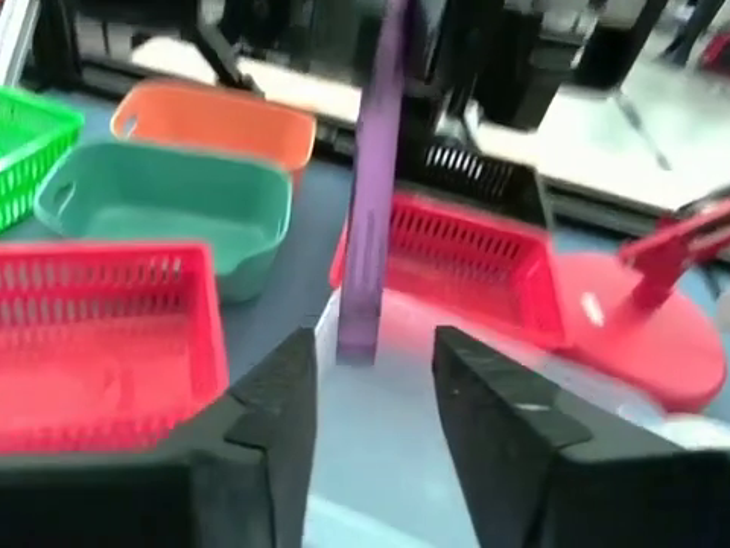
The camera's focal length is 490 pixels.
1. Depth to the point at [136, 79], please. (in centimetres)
50.4
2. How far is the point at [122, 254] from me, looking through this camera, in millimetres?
280
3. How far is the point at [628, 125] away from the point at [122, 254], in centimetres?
335.7
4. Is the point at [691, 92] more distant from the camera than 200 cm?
yes
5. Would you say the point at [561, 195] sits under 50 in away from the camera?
yes
